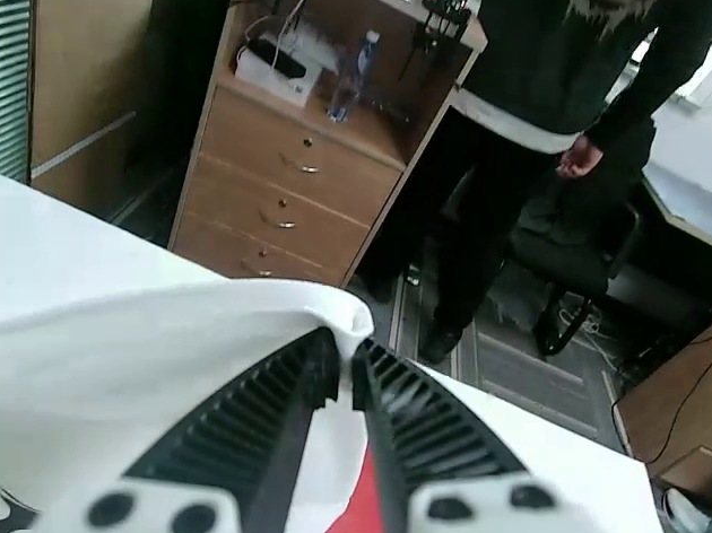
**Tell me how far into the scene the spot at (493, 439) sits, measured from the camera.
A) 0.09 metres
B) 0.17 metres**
A) 0.09 metres

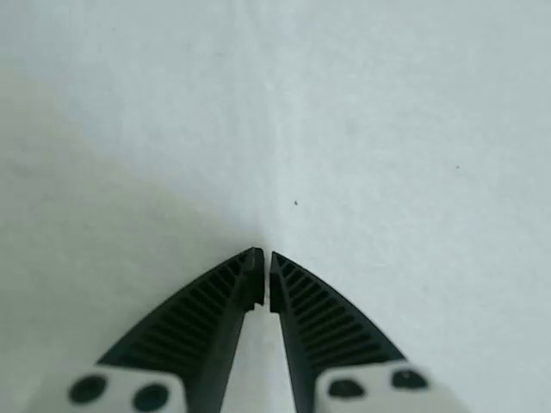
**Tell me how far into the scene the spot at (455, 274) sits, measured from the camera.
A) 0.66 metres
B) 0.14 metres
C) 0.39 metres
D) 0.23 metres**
B) 0.14 metres

